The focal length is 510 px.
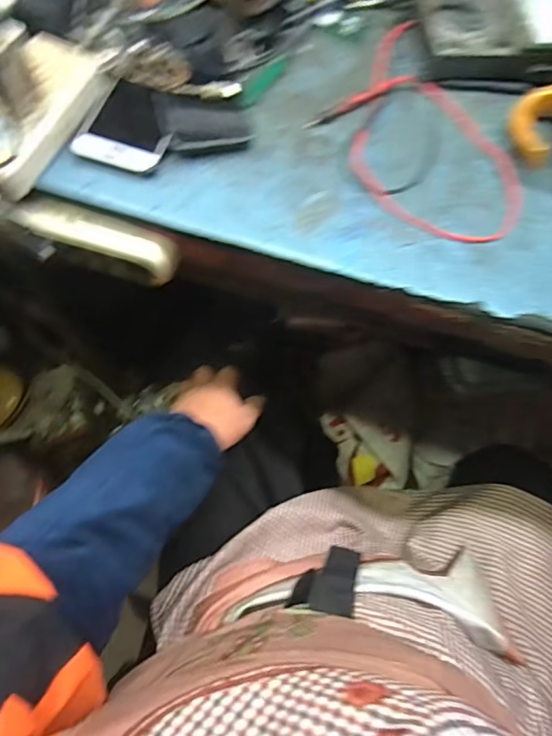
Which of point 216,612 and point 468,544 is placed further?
point 468,544

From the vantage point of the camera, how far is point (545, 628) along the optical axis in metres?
0.56

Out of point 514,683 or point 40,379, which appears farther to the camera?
point 40,379

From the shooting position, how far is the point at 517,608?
1.824 feet

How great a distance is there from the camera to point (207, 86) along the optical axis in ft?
1.55

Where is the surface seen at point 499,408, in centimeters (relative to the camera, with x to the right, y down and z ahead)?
(41.8, 7.7, 95.8)

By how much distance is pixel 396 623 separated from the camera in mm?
404

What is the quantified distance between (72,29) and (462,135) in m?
0.38

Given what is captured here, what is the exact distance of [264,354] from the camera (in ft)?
3.77

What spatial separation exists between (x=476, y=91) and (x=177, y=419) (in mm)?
449

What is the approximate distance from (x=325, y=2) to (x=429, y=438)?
80.4cm

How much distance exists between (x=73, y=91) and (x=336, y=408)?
2.691 ft

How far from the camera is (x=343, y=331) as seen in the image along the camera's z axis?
1102mm

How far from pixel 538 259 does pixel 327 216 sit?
187 millimetres

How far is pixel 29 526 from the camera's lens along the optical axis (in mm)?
350

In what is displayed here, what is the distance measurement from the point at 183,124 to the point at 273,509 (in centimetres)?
41.6

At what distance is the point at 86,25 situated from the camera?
1.598ft

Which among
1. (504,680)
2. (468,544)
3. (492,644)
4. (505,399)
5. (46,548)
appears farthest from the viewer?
(505,399)

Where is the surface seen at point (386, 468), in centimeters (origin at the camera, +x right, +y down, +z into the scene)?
(23.6, 21.6, 109.5)

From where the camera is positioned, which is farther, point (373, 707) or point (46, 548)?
point (46, 548)

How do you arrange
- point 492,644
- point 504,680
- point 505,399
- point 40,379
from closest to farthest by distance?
point 504,680
point 492,644
point 505,399
point 40,379

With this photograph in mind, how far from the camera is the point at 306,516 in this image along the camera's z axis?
60.4 centimetres

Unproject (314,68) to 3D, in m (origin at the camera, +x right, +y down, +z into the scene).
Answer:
(0.039, -0.307, 0.523)
